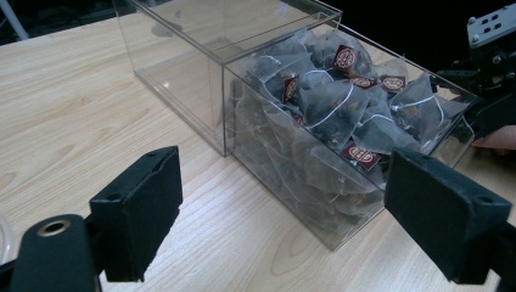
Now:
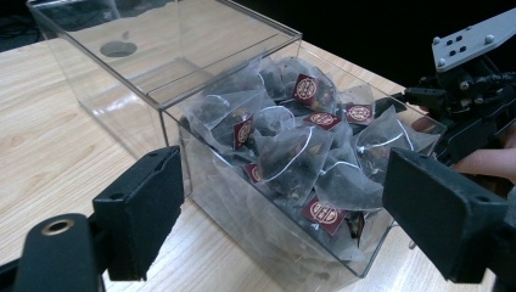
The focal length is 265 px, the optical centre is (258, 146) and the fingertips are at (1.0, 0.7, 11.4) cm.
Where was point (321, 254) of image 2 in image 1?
[360, 185]
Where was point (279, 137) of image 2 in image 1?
[323, 92]
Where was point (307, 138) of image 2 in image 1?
[347, 94]
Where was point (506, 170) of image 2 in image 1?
out of view
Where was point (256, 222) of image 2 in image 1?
[297, 168]
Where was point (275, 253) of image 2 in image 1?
[312, 197]
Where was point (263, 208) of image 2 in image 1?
[307, 150]
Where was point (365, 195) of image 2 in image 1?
[398, 143]
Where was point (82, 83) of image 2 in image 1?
[139, 56]
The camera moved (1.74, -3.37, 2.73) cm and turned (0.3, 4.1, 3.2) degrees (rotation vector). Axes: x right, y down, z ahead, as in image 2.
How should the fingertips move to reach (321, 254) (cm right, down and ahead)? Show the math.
Match in image 1: (360, 185)
Lens distortion: small
Without the rotation = (360, 185) rotated by (-0.3, -4.1, -3.2) degrees = (341, 180)
Parallax in y = 180 - 254 = -74 px
Pixels from centre = 180 - 146 = 34 px
Depth = (focal length · move down - pixels from centre · move ahead) / parallax = (265 · (-3.37) - 34 · 2.73) / (-74) = (-893.05 - 92.82) / (-74) = -985.87 / (-74) = 13.3 cm
Right of the camera = (x - centre x) · depth / focal length = (321 - 258) · 13.3 / 265 = 3.2 cm
Down from the camera = (y - centre y) · depth / focal length = (254 - 146) · 13.3 / 265 = 5.4 cm
From the fingertips = (right, down, depth) - fingertips = (3.2, 5.4, 13.3) - (1.0, 0.7, 11.4) = (2.2, 4.7, 1.9) cm
Would closing now pinch that exact spot? no
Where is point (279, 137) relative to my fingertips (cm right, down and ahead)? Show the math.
Match in image 1: (323, 92)
Lens distortion: small
Without the rotation = (323, 92) rotated by (-0.3, -4.1, -3.2) degrees = (300, 91)
Parallax in y = 91 - 137 = -46 px
Pixels from centre = 91 - 146 = -55 px
Depth = (focal length · move down - pixels from centre · move ahead) / parallax = (265 · (-3.37) - (-55) · 2.73) / (-46) = (-893.05 - (-150.15)) / (-46) = -742.9 / (-46) = 16.1 cm
Right of the camera = (x - centre x) · depth / focal length = (279 - 258) · 16.1 / 265 = 1.3 cm
Down from the camera = (y - centre y) · depth / focal length = (137 - 146) · 16.1 / 265 = -0.5 cm
From the fingertips = (right, down, depth) - fingertips = (1.3, -0.5, 16.1) - (1.0, 0.7, 11.4) = (0.3, -1.2, 4.7) cm
Would closing now pinch that exact spot? no
